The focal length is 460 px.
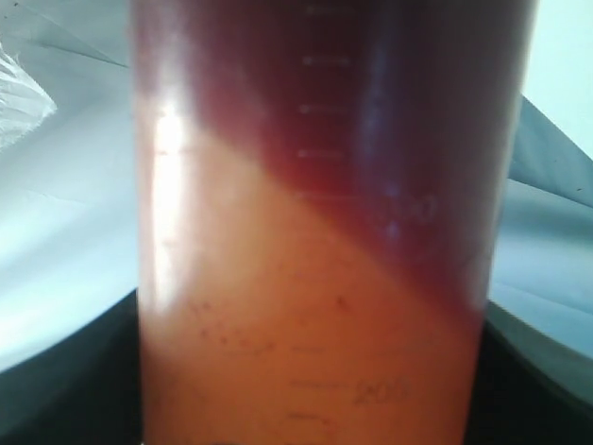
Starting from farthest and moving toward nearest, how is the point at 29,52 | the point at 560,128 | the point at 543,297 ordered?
the point at 543,297 > the point at 29,52 > the point at 560,128

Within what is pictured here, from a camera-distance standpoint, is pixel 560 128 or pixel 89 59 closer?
pixel 560 128

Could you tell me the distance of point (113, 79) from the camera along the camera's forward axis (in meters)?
0.75

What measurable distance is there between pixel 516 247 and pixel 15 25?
928mm

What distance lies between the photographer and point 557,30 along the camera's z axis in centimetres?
26.3

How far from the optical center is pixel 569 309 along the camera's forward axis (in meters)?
0.88

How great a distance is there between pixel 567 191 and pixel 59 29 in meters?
0.92

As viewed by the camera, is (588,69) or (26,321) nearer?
(588,69)

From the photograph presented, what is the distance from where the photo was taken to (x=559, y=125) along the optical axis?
338mm

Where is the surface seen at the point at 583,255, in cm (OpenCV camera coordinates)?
(53.6, 6.1, 88.2)

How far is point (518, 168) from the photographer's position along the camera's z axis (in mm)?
866

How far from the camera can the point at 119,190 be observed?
75.7 cm

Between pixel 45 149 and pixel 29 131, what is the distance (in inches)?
1.37

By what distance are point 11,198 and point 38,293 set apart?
0.15m

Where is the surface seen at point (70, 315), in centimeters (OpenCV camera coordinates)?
(-35.8, 14.6, 74.8)

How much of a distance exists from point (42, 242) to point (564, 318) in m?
0.92

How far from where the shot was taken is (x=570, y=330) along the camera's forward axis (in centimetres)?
87.9

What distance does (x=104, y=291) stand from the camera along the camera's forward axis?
2.478 ft

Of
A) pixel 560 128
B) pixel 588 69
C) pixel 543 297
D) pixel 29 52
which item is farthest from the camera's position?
pixel 543 297

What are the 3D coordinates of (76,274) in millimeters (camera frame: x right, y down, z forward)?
(-349, 82, 749)

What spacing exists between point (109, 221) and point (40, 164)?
13.8 centimetres

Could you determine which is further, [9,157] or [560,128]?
[9,157]

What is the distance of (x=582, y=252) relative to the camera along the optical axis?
88.2 centimetres
